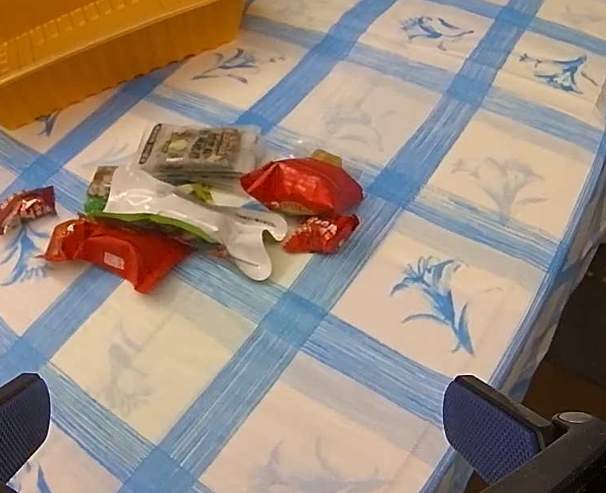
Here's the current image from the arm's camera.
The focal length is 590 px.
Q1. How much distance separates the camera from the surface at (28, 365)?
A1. 12.8 inches from the camera.

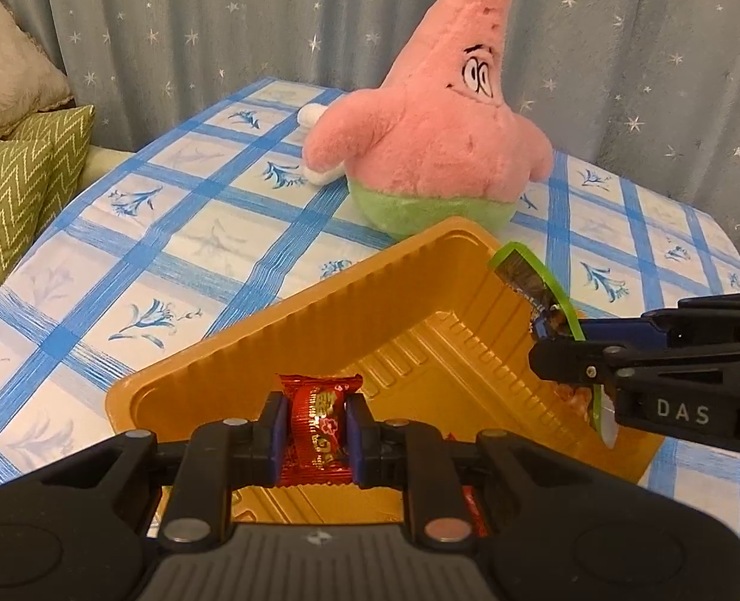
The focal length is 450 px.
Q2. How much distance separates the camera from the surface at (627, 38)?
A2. 17.5 inches from the camera.

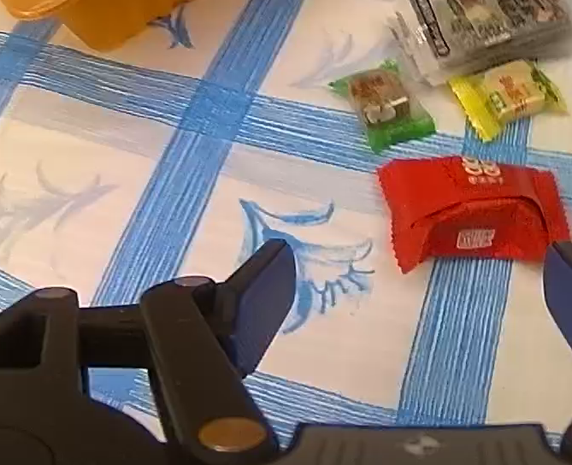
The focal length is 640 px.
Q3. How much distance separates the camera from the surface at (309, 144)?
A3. 10.1 inches from the camera.

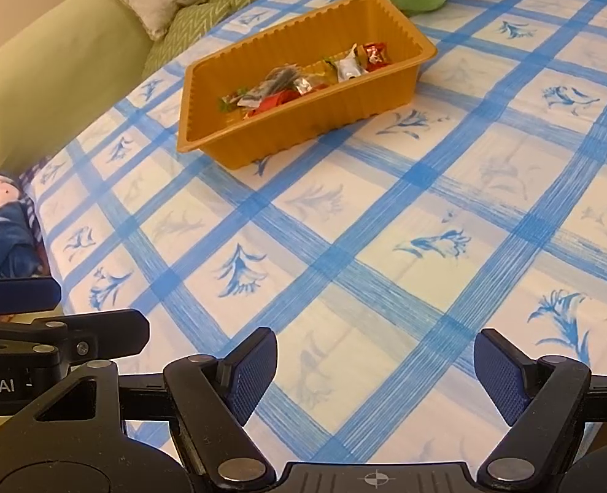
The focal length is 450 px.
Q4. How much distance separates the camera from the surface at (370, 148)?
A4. 17.4 inches from the camera.

